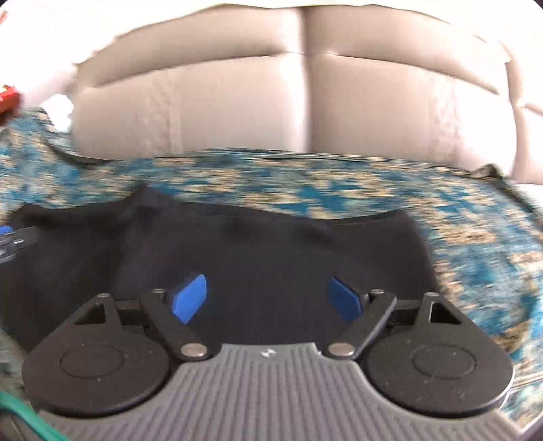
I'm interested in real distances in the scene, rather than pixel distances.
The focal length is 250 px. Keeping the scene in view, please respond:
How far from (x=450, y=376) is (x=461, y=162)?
2.105 ft

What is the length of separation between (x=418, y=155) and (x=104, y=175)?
2.377 ft

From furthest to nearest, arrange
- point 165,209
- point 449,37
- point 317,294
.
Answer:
1. point 449,37
2. point 165,209
3. point 317,294

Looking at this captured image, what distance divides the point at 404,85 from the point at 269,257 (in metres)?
0.505

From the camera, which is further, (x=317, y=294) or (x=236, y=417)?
(x=317, y=294)

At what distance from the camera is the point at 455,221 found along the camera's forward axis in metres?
0.276

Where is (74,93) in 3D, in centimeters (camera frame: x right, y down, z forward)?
(-59.5, -37.8, 54.1)

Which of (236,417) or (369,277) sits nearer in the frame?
(236,417)

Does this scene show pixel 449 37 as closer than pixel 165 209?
No

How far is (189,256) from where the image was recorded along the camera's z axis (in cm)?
22.6

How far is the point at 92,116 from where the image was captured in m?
0.523

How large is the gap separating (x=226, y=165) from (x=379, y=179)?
10.91 inches

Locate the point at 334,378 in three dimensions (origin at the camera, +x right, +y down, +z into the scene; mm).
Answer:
(15, 36, 47)

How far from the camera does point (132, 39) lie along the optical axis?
0.470m

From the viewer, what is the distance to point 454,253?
227mm

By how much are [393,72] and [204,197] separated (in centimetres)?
49.5

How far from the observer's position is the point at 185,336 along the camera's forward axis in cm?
6.2

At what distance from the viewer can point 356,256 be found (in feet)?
0.746

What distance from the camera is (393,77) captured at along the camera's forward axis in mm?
459

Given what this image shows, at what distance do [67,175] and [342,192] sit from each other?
662mm

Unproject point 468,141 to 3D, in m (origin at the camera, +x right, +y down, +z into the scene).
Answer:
(0.495, -0.182, 0.459)

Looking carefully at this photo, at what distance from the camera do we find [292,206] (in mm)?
322

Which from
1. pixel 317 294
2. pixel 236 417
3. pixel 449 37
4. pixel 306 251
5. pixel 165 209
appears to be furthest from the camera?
pixel 449 37
